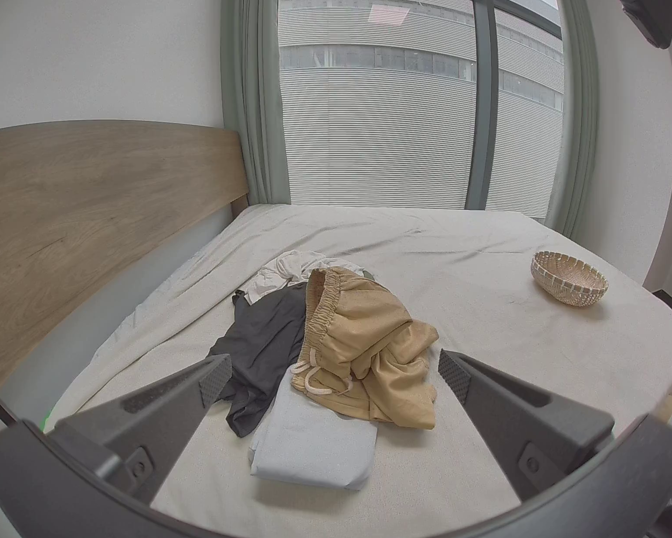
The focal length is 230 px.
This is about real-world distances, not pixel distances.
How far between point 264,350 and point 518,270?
0.845m

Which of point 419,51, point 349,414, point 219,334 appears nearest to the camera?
point 349,414

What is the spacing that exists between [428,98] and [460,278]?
127.3 centimetres

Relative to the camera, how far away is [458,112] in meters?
1.214

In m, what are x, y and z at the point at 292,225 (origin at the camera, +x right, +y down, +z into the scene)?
(-0.204, -0.202, 1.025)

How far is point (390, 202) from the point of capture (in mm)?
1497

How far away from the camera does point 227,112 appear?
1.057m

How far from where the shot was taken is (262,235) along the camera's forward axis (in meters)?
0.909

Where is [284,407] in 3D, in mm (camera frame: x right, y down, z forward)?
(-71, 199, 293)

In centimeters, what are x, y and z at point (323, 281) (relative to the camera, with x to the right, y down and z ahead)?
(-2.3, 2.3, 42.7)

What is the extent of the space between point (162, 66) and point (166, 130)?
0.953 feet

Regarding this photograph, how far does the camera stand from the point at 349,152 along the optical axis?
1338mm

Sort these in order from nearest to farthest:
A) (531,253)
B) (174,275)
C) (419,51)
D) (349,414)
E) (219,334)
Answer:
(349,414), (219,334), (174,275), (531,253), (419,51)

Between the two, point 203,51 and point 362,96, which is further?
point 362,96

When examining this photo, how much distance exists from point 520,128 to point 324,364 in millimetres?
1899

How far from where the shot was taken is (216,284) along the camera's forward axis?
0.596 metres

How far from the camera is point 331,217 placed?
3.785ft

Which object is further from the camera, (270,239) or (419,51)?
(419,51)

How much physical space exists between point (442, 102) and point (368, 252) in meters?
1.264

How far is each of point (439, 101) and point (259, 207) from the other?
1.383 m

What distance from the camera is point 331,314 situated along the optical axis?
35.7 centimetres

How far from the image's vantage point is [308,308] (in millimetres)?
415

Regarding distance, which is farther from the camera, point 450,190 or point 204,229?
point 450,190
